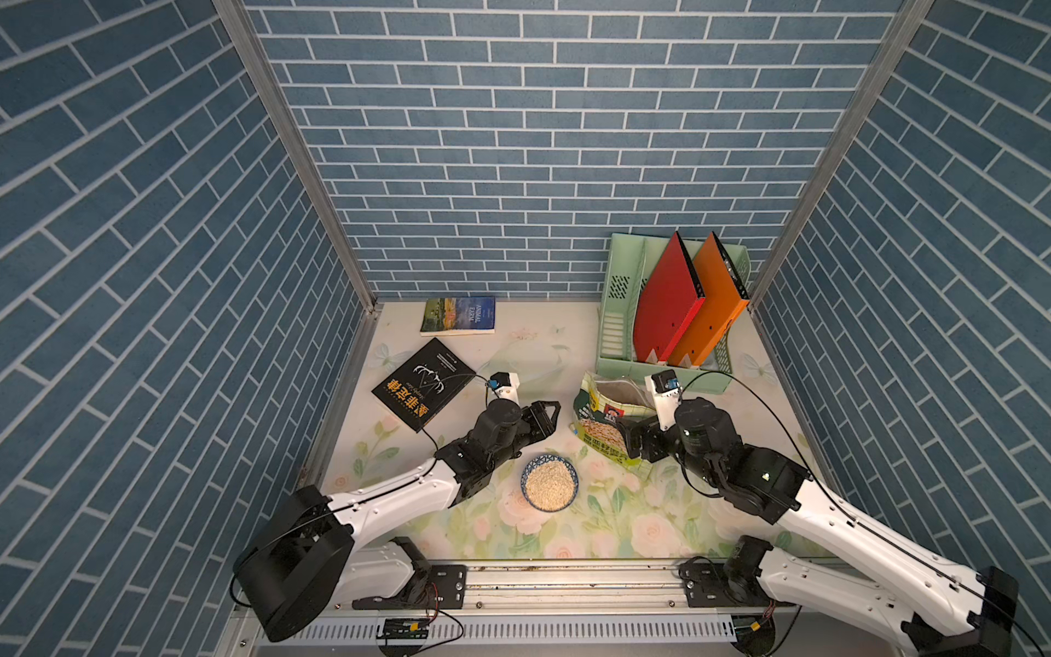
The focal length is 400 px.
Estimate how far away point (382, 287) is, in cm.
123.5
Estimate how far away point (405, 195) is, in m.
0.999
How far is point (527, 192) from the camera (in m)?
0.993
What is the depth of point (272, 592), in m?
0.413
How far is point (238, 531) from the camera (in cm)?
73.5
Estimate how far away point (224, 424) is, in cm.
70.2
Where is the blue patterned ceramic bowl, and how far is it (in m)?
(549, 483), 0.810 m
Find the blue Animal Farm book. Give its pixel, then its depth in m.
(442, 315), 1.184 m
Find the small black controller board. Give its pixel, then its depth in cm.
(394, 628), 73.0 cm
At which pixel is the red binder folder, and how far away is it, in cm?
(675, 287), 82.9 cm
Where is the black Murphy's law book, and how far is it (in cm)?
(417, 390), 98.7 cm
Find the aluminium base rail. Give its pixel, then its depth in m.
(512, 609), 0.733 m
